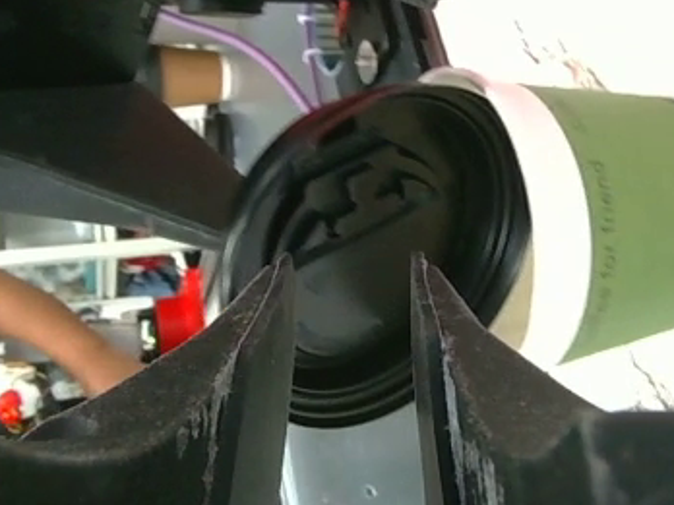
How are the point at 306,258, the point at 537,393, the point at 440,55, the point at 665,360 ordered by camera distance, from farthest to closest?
the point at 440,55, the point at 665,360, the point at 306,258, the point at 537,393

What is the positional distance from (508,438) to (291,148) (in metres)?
0.11

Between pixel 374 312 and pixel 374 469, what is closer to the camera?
pixel 374 312

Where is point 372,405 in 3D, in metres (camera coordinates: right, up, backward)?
(0.008, -0.035, -0.179)

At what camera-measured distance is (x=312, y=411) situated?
0.18 m

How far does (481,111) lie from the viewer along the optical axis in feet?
0.56

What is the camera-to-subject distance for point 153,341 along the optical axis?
1177 mm

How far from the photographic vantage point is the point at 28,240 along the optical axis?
2.27 metres

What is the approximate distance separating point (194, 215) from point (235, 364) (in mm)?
91

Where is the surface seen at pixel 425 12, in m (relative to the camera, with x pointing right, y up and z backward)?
(0.053, 0.144, -0.443)

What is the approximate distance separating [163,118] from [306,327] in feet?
0.26

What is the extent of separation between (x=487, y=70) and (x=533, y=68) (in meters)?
0.04

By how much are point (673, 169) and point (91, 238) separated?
217.5cm

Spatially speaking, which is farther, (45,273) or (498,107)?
(45,273)

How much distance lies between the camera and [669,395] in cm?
28.7

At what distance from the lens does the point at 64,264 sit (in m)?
2.30

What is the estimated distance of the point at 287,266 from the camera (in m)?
0.15

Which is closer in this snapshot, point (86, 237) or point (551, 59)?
point (551, 59)

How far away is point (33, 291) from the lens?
1.20 m

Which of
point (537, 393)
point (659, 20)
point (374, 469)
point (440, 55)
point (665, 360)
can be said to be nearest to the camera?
point (537, 393)

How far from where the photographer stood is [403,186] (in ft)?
0.55

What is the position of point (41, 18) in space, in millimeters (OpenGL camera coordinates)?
(-73, 58, -188)

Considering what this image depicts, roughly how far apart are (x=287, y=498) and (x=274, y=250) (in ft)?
2.49
